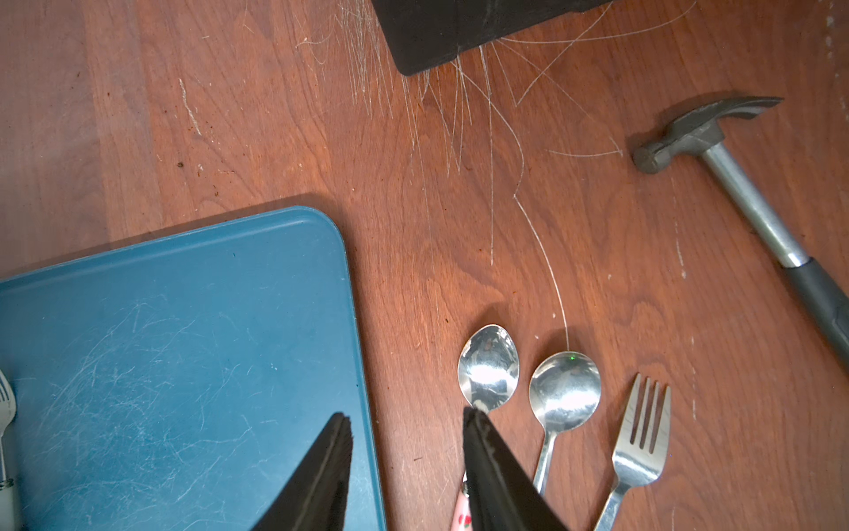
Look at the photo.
If a laser pointer held at the hammer at <736, 183> put its dot on the oval spoon at <489, 368>, in which direction across the image was it shining, left or right? left
To stop the hammer at <736, 183> from being pushed sideways into the oval spoon at <489, 368>, which side of the hammer at <736, 183> should a stopper go on, left or right, as the camera sees it? left
With 12 o'clock as straight ahead, which is closer to the direction of the round spoon at <564, 390> for a viewer in front of the camera looking back at it: 3 o'clock or 9 o'clock? 9 o'clock
Would cropping away the left half of the photo leave the round spoon at <564, 390> in it? yes
